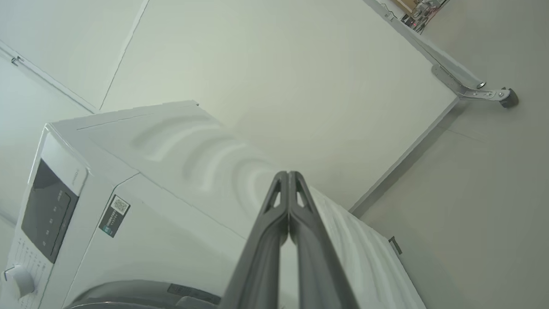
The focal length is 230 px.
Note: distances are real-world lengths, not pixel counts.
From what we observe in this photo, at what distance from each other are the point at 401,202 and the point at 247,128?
672mm

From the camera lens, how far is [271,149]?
0.934 meters

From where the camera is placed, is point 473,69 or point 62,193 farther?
point 473,69

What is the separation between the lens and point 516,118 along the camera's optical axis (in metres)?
0.642

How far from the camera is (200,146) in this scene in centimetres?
53.8

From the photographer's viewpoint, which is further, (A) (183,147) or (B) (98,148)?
(A) (183,147)

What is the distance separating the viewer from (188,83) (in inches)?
34.37

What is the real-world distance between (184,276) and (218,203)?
0.409ft

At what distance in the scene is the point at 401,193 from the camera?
2.901ft

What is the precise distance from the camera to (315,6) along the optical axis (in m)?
0.785

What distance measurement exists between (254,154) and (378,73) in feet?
1.784

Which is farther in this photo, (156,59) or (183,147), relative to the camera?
(156,59)

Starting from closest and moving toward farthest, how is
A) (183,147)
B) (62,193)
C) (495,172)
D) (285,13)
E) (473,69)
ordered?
(62,193)
(183,147)
(495,172)
(285,13)
(473,69)

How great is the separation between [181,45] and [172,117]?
15.16 inches

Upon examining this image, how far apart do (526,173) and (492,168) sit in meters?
0.091

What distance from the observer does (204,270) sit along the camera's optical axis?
0.304m

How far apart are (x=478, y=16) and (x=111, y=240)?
1.886 m

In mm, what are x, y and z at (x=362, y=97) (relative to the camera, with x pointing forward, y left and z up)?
(859, -331, 215)

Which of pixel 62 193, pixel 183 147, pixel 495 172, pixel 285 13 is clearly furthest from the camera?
pixel 285 13

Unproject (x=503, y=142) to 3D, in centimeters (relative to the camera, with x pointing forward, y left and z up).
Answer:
(63.5, -68.0, 3.6)

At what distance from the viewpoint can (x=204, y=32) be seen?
809 mm

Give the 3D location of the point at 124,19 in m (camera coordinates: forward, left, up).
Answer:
(0.766, 0.489, 0.439)

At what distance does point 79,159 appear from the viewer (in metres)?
0.294
